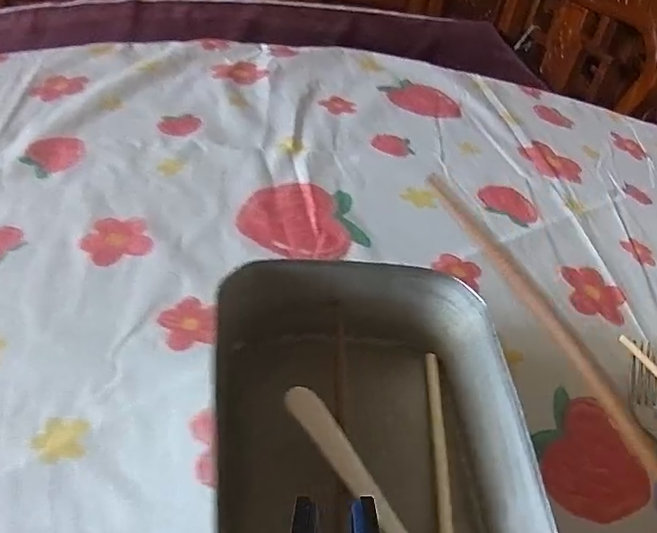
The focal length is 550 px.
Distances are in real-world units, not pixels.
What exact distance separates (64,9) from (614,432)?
1.136m

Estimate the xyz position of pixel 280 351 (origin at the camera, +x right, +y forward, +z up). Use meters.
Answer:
(-0.024, 0.272, -0.042)

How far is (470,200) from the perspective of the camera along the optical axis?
411mm

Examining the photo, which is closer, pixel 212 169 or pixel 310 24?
pixel 212 169

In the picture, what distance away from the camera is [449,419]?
0.854 feet

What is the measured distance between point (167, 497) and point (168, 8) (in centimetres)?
98.8

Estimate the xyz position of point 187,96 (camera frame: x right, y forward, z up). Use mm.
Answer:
(-122, 459, 154)

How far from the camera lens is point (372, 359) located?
27.9 centimetres

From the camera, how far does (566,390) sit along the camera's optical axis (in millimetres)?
291

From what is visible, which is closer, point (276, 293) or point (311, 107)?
point (276, 293)

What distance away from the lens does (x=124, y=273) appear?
29.8 centimetres

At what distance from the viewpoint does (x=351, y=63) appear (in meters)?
0.566

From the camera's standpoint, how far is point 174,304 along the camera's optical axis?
0.287 m

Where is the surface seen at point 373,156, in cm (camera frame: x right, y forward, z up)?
(3.5, 43.0, 8.8)

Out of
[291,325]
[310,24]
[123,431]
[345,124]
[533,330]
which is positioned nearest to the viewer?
[123,431]

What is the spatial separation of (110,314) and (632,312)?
13.59 inches

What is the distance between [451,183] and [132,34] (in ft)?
2.250

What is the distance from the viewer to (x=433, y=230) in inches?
14.71

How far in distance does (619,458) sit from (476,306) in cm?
12.6

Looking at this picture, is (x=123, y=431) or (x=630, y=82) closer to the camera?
(x=123, y=431)

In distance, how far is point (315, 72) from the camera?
0.533 metres

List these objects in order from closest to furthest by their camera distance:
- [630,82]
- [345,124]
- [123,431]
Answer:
[123,431] < [345,124] < [630,82]

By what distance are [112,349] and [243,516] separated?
110 millimetres
